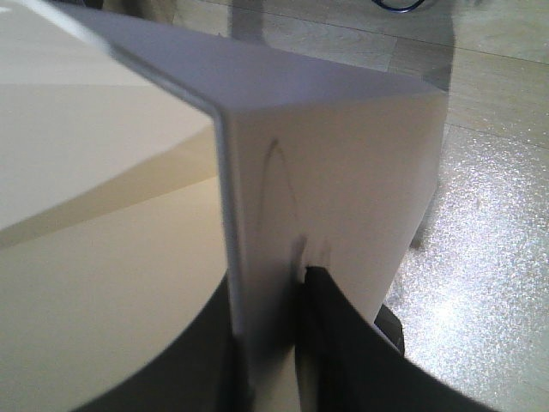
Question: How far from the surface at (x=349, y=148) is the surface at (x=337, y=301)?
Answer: around 5.2 centimeters

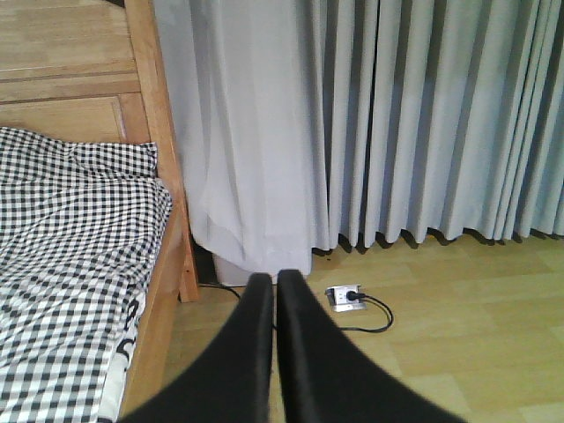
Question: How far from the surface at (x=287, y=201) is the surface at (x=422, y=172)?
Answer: around 54.2 centimeters

